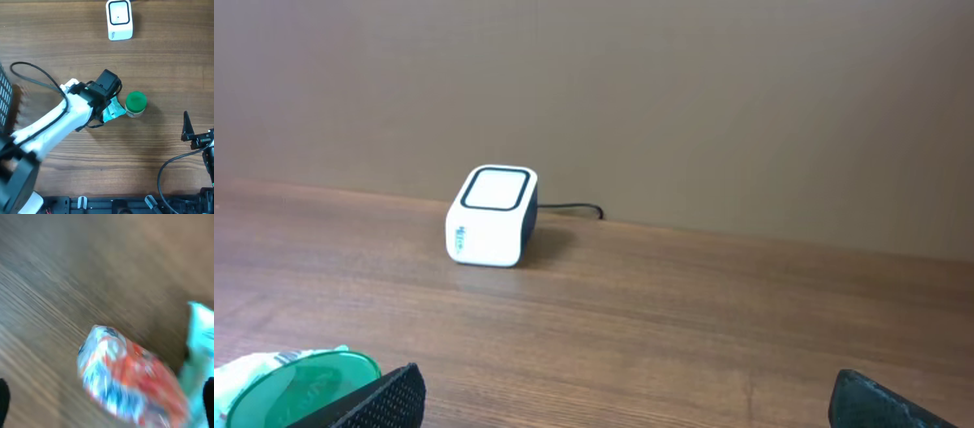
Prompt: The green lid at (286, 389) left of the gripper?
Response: yes

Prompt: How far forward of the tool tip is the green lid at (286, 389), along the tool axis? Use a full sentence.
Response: The approach depth from the fingertips to the green lid at (286, 389) is about 8.7 cm.

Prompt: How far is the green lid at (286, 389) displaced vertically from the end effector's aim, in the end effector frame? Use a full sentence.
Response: From the hand camera's perspective, the green lid at (286, 389) is offset from the gripper centerline by 8.9 cm down.

